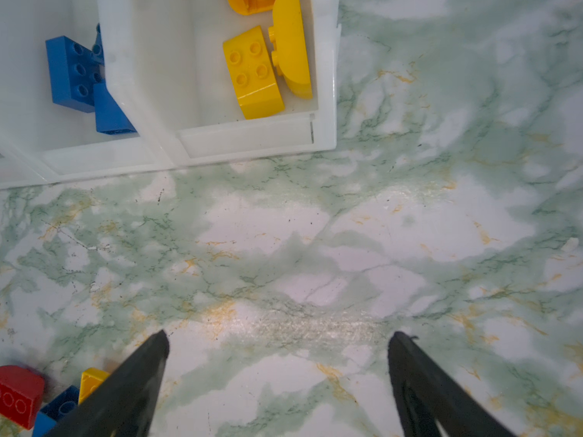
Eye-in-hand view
I'd like the distance from the camera to the translucent white plastic bin @ (x=168, y=19). Measure in cm. Tell me briefly.
Answer: Maybe 17.9 centimeters.
TCP to the blue brick @ (x=73, y=67), side/vertical/depth components, in cm? Tell me briefly.
Answer: Roughly 16.1 centimeters to the left, 8.3 centimeters up and 17.4 centimeters forward.
Side offset from my fingertips to the translucent white plastic bin @ (x=168, y=19), in cm? Tell me briefly.
Answer: For the translucent white plastic bin @ (x=168, y=19): 7.1 centimeters to the left.
Would you say the end effector should go up or down, in its camera view, to point directly at the translucent white plastic bin @ (x=168, y=19)? Tell me briefly.
Answer: That's a move up.
